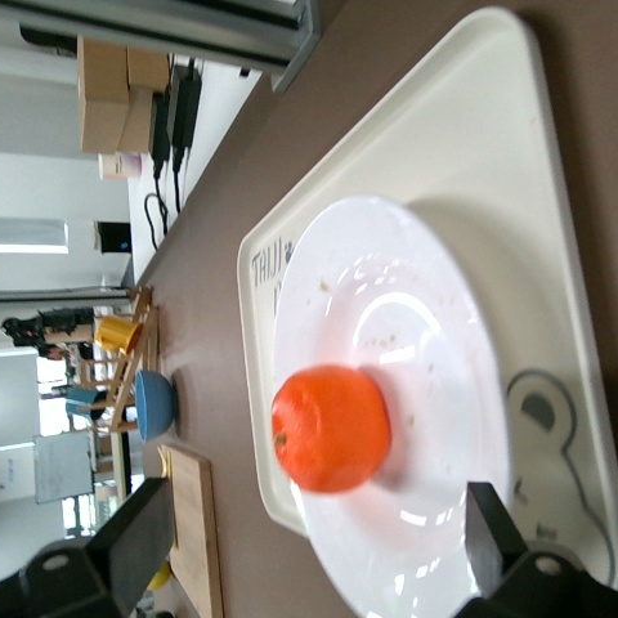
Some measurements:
Is a left pan the correct fix for the tray @ (457, 144) being off-centre?
(a) yes
(b) no
b
If one sentence says the tray @ (457, 144) is not left of centre and another says the tray @ (457, 144) is not right of centre, which sentence is wrong, the first or the second?
(a) the first
(b) the second
b
